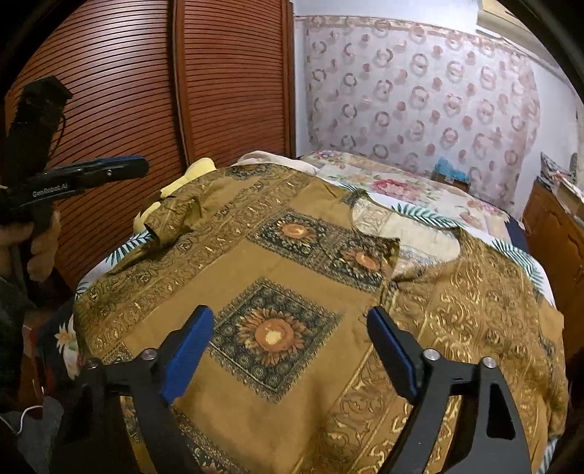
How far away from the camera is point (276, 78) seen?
100.1cm

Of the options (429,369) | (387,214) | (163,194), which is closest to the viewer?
(429,369)

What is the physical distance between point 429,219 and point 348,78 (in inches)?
76.03

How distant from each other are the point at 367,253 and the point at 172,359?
0.869ft

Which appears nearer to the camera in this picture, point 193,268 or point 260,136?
point 193,268

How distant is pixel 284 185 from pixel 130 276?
29.6 cm

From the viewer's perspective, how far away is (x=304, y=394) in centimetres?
15.8

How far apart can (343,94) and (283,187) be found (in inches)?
74.80

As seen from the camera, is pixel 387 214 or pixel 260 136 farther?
pixel 260 136

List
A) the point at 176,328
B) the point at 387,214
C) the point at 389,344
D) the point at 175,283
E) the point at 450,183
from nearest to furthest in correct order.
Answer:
the point at 389,344 < the point at 176,328 < the point at 175,283 < the point at 387,214 < the point at 450,183

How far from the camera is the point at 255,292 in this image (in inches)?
9.69

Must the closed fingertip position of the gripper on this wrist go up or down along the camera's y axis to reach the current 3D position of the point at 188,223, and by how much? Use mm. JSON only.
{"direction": "up", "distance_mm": 76}

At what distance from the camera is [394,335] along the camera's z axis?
84 mm

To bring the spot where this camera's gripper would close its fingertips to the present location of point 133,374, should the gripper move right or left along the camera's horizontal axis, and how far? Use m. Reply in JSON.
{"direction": "left", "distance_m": 0.056}

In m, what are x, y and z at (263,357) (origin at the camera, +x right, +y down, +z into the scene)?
(-0.025, 0.098, 0.185)

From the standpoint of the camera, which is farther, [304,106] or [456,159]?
[304,106]

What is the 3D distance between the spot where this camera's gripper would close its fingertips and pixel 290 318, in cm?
9.5

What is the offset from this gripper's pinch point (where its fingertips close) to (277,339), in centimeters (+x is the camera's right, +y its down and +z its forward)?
(-1.4, 4.9, 7.1)

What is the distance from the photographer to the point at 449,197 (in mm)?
1014

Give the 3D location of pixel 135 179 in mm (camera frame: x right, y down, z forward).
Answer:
(-585, -258, 676)

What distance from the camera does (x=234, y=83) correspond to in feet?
2.68

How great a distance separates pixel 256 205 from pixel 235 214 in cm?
3.8

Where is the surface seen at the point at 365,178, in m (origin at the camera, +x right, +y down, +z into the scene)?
(0.406, -0.385, 1.161)

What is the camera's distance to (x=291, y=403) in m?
0.15

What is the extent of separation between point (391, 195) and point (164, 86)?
3.663 ft

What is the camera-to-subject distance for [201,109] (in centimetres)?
75.0

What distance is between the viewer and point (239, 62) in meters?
0.77
